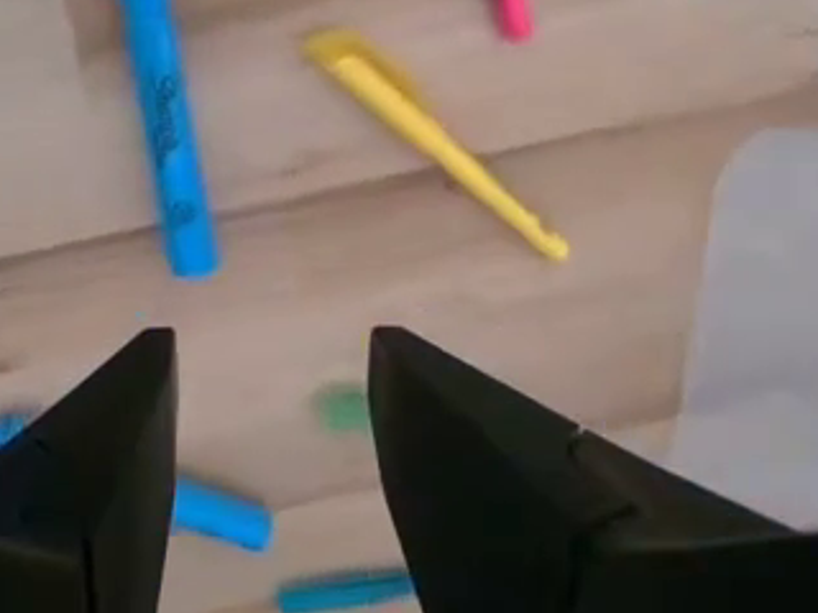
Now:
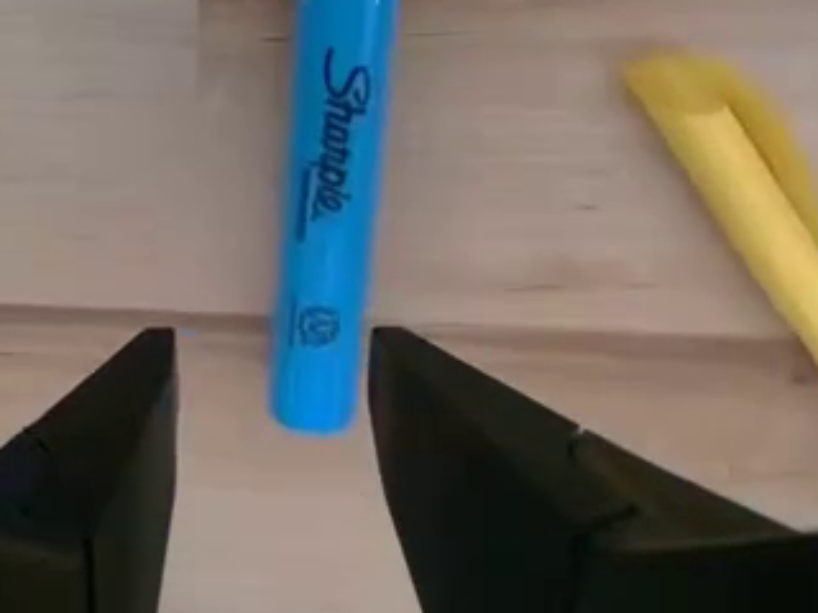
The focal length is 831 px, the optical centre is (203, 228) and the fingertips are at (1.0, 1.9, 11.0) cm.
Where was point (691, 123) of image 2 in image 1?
[341, 64]
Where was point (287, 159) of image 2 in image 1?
[144, 131]
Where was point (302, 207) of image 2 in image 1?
[157, 152]
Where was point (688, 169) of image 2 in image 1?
[348, 89]
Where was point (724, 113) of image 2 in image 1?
[355, 56]
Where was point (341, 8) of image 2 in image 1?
[151, 49]
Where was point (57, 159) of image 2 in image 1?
[22, 162]
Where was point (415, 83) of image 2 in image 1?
[197, 75]
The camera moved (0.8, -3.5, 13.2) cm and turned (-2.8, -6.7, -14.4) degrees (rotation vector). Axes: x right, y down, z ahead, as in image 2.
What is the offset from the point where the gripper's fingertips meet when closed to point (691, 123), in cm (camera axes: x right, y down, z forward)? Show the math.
Match in image 1: (341, 64)
Lens distortion: small
Without the rotation = (341, 64) rotated by (2.8, 6.7, 14.4) degrees = (488, 70)
Parallax in x = 488 − 691 = -203 px
Pixels from centre = 488 − 203 = 285 px
Depth = (focal length × move right − pixels from centre × move ahead) ÷ parallax = (831 × 0.8 − 285 × 13.2) ÷ (-203) = (664.8 − 3762) ÷ (-203) = -3097.2 ÷ (-203) = 15.3 cm
Right of the camera = (x − centre x) × depth ÷ focal length = (691 − 203) × 15.3 ÷ 831 = 9.0 cm
Down from the camera = (y − centre y) × depth ÷ focal length = (123 − 228) × 15.3 ÷ 831 = -1.9 cm
Offset = (right, down, depth) − fingertips = (9.0, -1.9, 15.3) − (1.0, 1.9, 11.0) = (8.0, -3.8, 4.3) cm
Between the fingers? no
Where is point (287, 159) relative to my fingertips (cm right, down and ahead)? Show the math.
Match in image 1: (144, 131)
Lens distortion: small
Without the rotation = (144, 131) rotated by (2.8, 6.7, 14.4) degrees = (272, 90)
Parallax in y = 90 − 159 = -69 px
Pixels from centre = 90 − 228 = -138 px
Depth = (focal length × move down − pixels from centre × move ahead) ÷ parallax = (831 × (-3.5) − (-138) × 13.2) ÷ (-69) = (-2908.5 − (-1821.6)) ÷ (-69) = -1086.9 ÷ (-69) = 15.8 cm
Right of the camera = (x − centre x) × depth ÷ focal length = (287 − 203) × 15.8 ÷ 831 = 1.6 cm
Down from the camera = (y − centre y) × depth ÷ focal length = (159 − 228) × 15.8 ÷ 831 = -1.3 cm
Offset = (right, down, depth) − fingertips = (1.6, -1.3, 15.8) − (1.0, 1.9, 11.0) = (0.6, -3.2, 4.8) cm
Between the fingers? no
